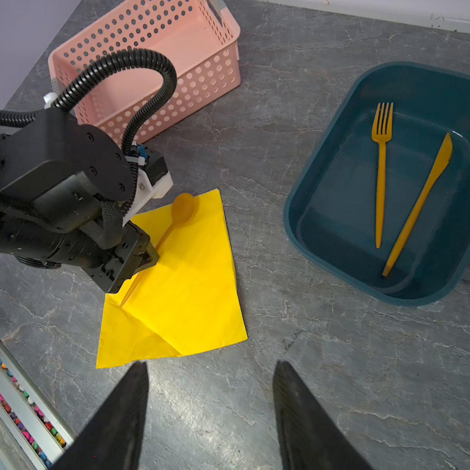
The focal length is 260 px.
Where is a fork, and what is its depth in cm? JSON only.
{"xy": [384, 114], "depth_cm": 34.7}
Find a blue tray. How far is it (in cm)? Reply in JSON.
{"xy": [444, 102], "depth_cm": 30.9}
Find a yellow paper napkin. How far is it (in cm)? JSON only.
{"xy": [180, 315], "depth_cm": 35.0}
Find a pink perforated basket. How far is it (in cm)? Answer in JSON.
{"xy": [178, 28], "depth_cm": 50.9}
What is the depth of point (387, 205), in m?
0.322
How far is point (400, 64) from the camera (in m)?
0.302
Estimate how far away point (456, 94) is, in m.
0.295
